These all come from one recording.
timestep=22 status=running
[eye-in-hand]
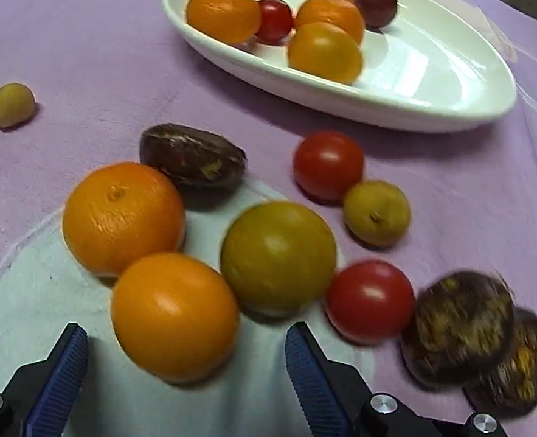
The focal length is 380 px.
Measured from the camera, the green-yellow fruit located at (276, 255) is 109 millimeters away.
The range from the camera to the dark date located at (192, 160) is 132 millimeters.
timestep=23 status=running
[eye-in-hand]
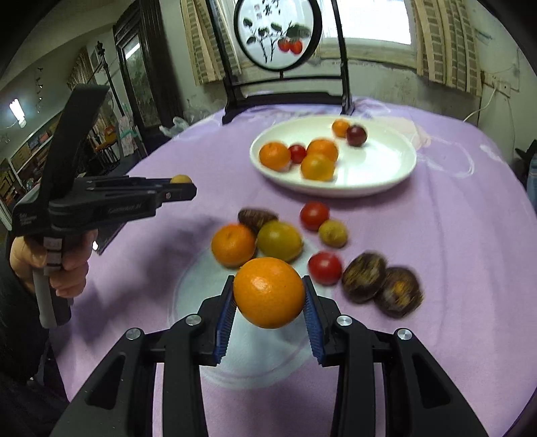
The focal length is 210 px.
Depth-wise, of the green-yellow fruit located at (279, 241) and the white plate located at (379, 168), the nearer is the green-yellow fruit.
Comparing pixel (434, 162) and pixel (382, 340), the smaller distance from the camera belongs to pixel (382, 340).
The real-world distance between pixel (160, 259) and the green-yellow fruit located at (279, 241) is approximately 156 millimeters.
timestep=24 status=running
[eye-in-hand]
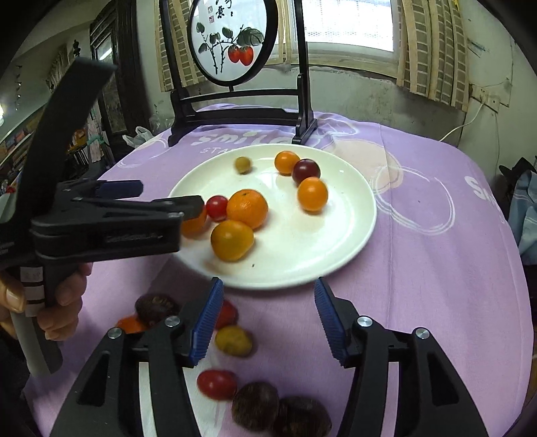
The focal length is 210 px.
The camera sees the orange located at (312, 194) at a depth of 221 millimeters.
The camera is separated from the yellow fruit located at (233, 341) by 138 millimeters.
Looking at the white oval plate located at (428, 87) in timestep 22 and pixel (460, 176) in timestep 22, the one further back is the white oval plate located at (428, 87) in timestep 22.
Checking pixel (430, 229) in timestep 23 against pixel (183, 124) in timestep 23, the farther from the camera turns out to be pixel (183, 124) in timestep 23.
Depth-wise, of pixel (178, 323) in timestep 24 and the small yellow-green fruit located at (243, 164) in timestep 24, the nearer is pixel (178, 323) in timestep 24.
